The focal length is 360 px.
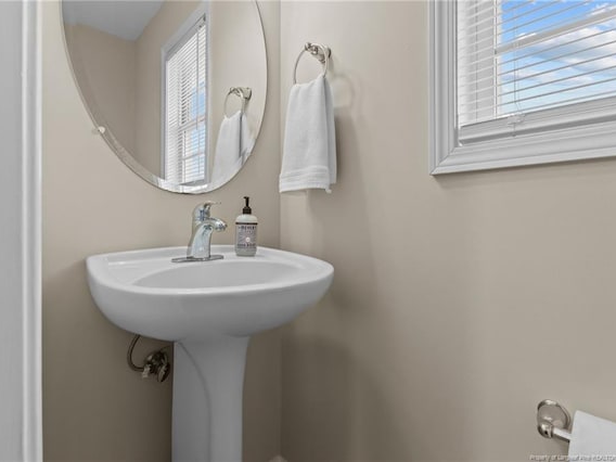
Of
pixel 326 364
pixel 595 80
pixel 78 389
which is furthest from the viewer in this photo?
pixel 326 364

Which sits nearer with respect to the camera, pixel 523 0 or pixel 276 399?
pixel 523 0

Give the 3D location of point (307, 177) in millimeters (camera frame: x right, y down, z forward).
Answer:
(-2, -170, 1156)

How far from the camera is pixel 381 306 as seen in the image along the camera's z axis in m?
1.10

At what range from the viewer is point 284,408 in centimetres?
144

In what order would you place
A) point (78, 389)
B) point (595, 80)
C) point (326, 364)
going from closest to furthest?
1. point (595, 80)
2. point (78, 389)
3. point (326, 364)

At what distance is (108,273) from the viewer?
0.86 meters

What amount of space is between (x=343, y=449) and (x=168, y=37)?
4.82 feet

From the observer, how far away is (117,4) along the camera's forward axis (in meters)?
1.09

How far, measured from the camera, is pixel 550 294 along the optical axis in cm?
78

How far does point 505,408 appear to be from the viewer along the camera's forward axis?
838 mm

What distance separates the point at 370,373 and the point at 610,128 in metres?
0.85

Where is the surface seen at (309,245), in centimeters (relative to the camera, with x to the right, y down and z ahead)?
(1, 5, 133)

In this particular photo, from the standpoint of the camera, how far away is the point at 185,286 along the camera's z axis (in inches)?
40.6

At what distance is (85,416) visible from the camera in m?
1.02

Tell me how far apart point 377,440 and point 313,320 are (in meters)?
0.42

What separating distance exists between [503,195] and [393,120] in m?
0.38

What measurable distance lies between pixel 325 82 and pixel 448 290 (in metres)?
0.74

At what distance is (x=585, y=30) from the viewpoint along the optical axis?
0.78 meters

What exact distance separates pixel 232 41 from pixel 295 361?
1.21 metres

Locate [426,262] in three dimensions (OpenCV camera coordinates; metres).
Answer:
(0.32, 0.09, 0.99)

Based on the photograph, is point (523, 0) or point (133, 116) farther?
point (133, 116)
